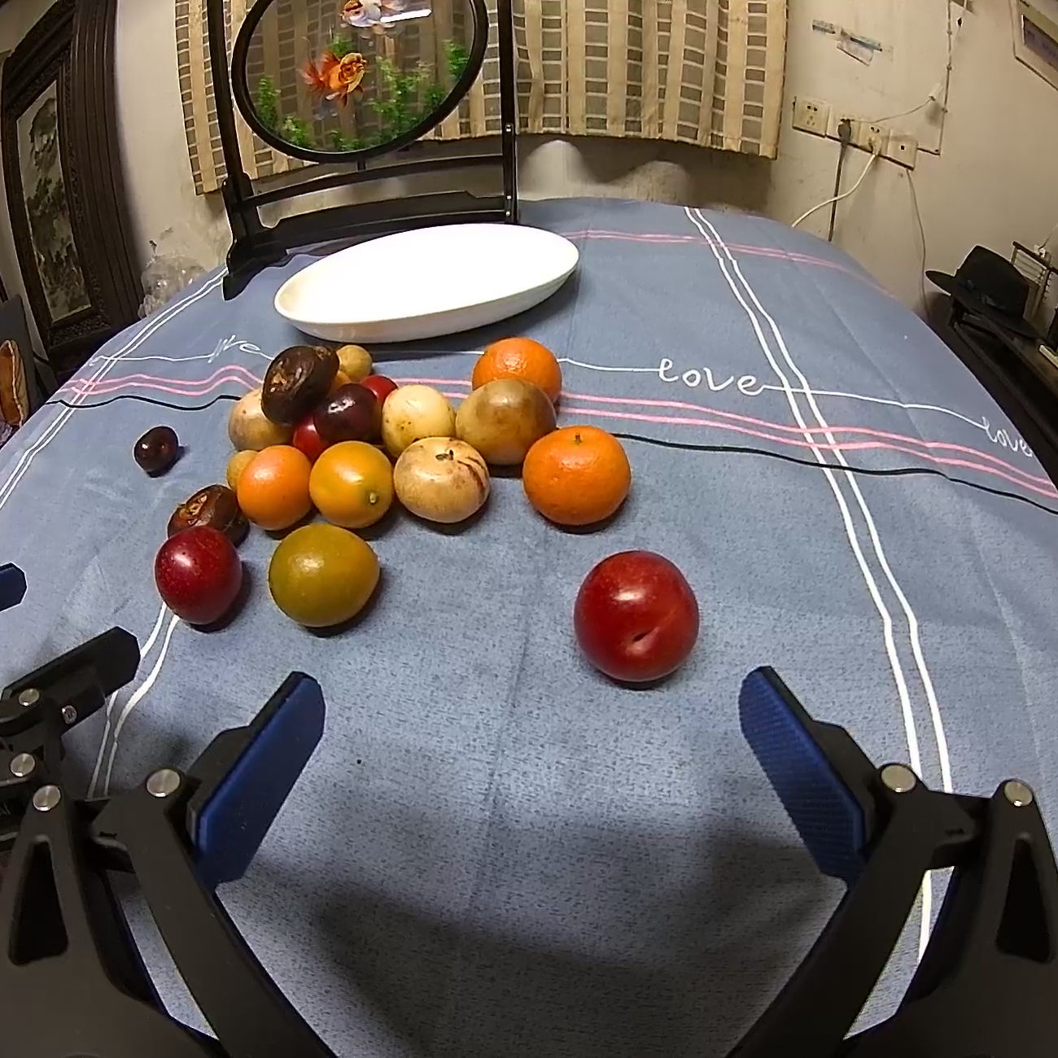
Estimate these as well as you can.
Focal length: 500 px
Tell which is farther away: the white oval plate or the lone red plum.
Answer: the white oval plate
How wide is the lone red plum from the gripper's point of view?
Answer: about 3.9 cm
